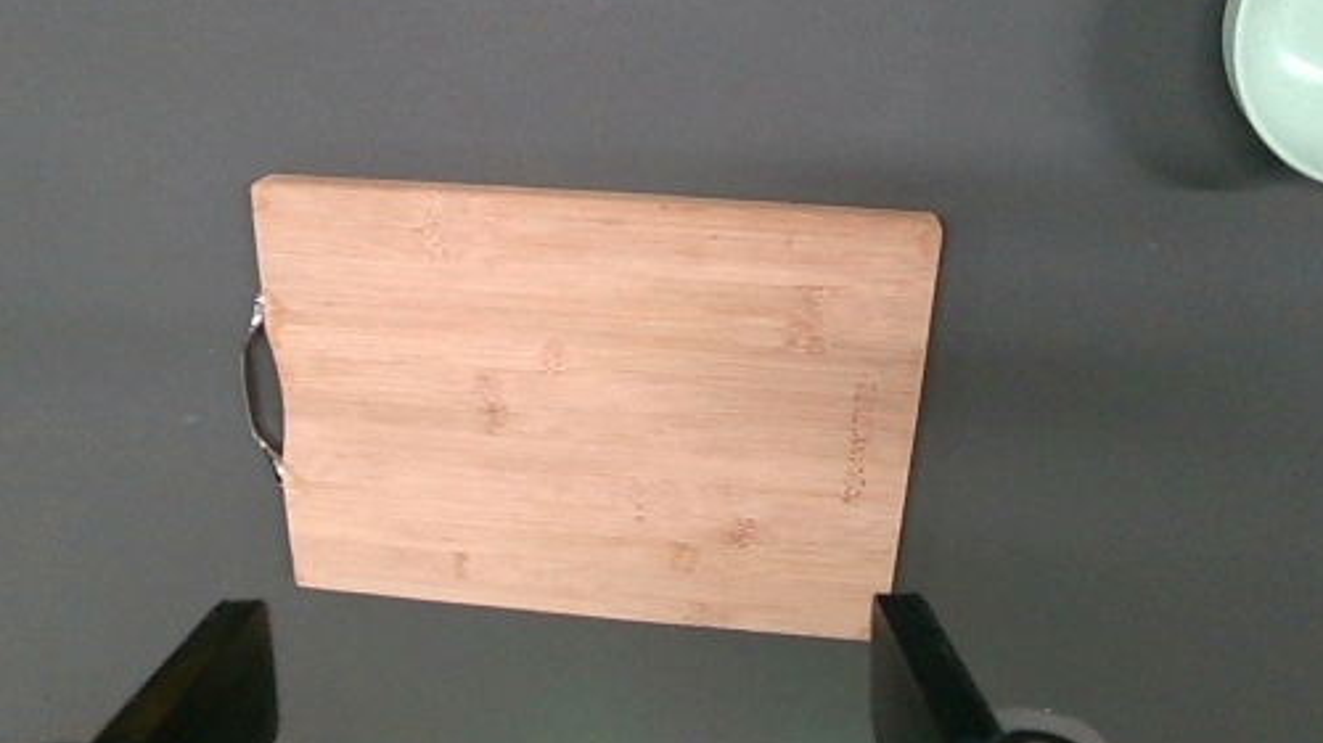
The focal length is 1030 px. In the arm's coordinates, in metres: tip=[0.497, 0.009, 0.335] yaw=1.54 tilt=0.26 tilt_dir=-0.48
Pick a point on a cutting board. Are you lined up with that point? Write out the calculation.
Cutting board: at (594, 403)
Where the gripper would land: (700, 176)
Gap right in the picture ≈ -0.053 m
Gap up in the picture ≈ -0.116 m
Picture right, in the arm's axes = (cos(yaw), sin(yaw)) = (cos(1.54), sin(1.54)) = (0.031, 1.000)
Picture up, in the arm's axes = (-sin(yaw), cos(yaw)) = (-1.000, 0.031)
Move = gap right × picture right + gap up × picture up = -0.053 × (0.031, 1.000) + (-0.116) × (-1.000, 0.031) = (0.114, -0.057) m
Target = tip + move = (0.497, 0.009) + (0.114, -0.057) = (0.611, -0.048) m
Length of the move = √(0.114² + (-0.057)²) = 0.127 m
Lined up (within 0.02 m)? 0.127 ≥ 0.02, so no
